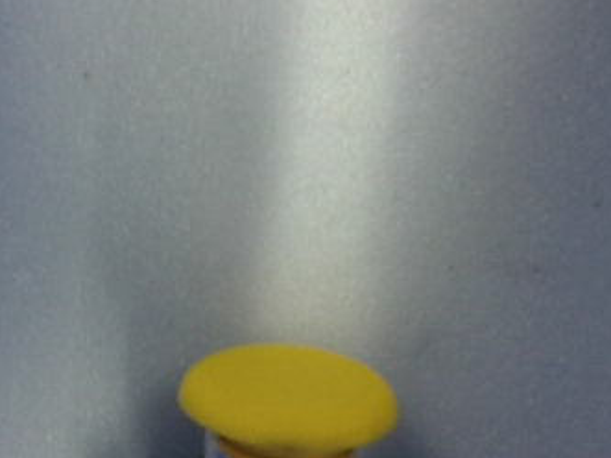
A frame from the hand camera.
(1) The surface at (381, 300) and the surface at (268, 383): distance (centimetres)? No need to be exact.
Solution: 3 centimetres
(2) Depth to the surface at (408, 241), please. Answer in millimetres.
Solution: 174 millimetres
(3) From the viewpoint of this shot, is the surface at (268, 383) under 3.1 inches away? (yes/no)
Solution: no
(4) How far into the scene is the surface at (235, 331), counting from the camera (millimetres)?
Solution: 175 millimetres
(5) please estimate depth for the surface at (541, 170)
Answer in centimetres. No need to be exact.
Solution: 17 centimetres
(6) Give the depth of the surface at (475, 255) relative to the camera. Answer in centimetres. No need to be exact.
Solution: 18 centimetres
